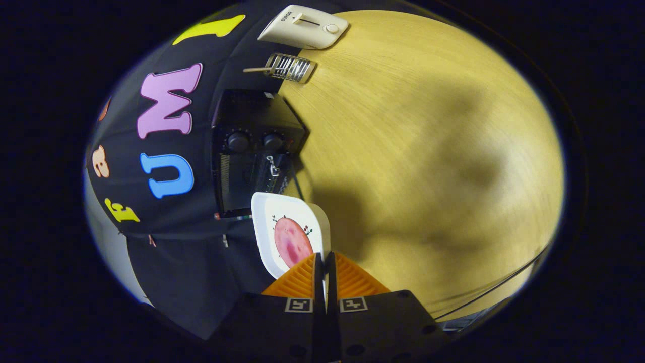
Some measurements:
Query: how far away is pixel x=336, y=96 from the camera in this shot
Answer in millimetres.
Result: 234 mm
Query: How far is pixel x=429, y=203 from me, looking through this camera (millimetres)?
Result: 167 mm
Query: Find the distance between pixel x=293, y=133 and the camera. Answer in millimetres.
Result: 291 mm
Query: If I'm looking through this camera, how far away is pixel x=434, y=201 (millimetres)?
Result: 162 mm
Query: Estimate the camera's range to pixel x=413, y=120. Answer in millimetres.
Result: 167 mm
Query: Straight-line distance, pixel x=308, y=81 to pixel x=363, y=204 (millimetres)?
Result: 307 mm
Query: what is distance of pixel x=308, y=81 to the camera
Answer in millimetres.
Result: 282 mm
